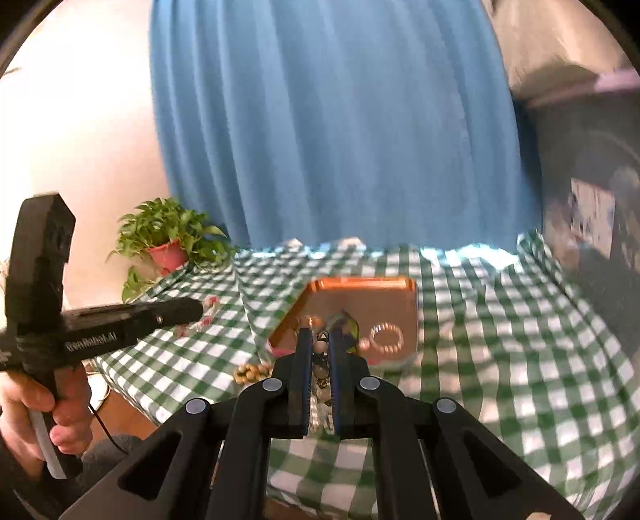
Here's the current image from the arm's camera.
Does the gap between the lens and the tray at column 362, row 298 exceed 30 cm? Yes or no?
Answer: yes
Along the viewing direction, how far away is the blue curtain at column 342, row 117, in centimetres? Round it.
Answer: About 60 cm.
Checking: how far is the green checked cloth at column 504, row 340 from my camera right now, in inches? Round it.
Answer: The depth is 12 in.
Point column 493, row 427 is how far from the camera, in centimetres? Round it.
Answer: It's roughly 19 cm from the lens.
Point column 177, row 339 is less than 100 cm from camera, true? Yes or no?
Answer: yes
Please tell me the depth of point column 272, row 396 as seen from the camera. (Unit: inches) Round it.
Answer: Somewhere near 3 in.
